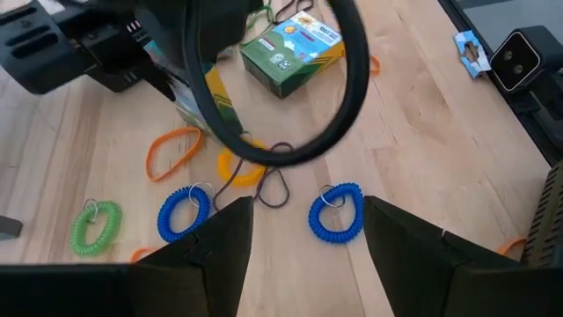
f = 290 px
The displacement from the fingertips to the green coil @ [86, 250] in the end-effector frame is 195 millimeters left, 113 millimeters down and 122 millimeters forward.
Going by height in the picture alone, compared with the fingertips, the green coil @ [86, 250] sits lower.
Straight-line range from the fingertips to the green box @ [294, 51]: 249 millimeters.
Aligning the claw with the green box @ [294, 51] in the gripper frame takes 1 millimeter right and 62 millimeters up.
